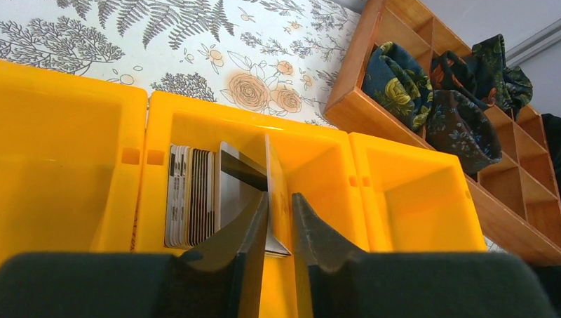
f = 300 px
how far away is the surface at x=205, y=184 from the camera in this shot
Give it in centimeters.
Looks like 15.8 cm.
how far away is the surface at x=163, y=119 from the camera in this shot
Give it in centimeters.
Looks like 13.7 cm.
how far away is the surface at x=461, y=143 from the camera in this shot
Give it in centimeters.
Looks like 27.9 cm.
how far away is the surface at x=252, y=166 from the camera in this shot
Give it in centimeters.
Looks like 17.8 cm.
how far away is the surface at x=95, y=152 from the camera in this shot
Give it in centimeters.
Looks like 17.2 cm.
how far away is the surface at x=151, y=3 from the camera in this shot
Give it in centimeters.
Looks like 25.8 cm.
